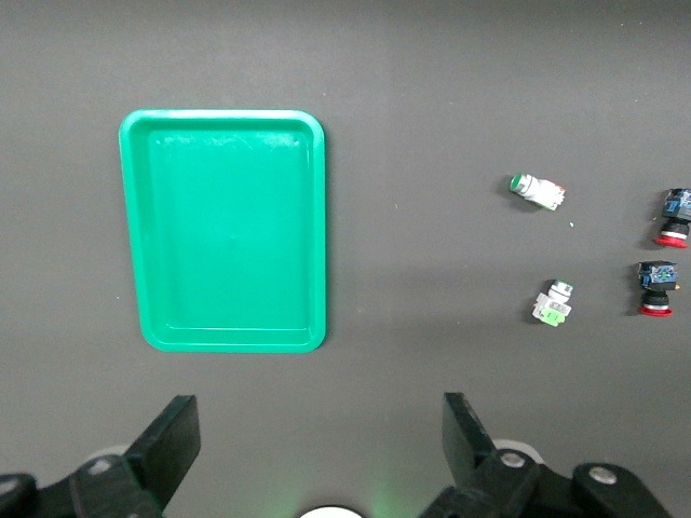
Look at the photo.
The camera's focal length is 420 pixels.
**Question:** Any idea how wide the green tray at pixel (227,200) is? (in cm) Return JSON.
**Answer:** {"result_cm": 26.2}

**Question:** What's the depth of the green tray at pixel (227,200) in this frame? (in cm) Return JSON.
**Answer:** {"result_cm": 57.8}

